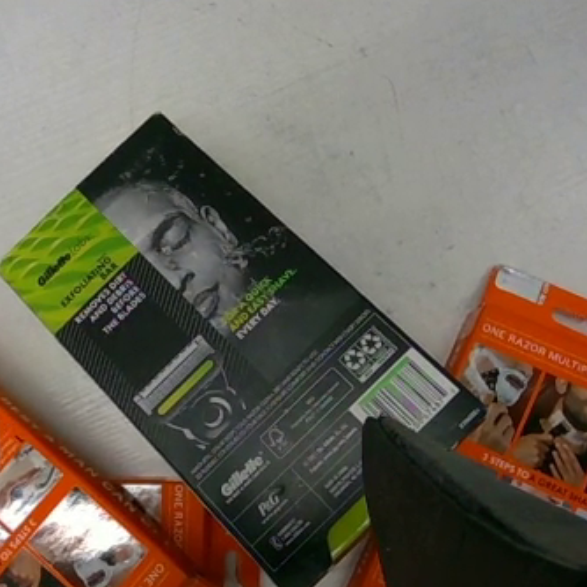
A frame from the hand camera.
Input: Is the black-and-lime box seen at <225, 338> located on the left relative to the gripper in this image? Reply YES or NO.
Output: NO
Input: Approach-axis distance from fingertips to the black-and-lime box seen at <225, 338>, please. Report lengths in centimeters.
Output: 8.8
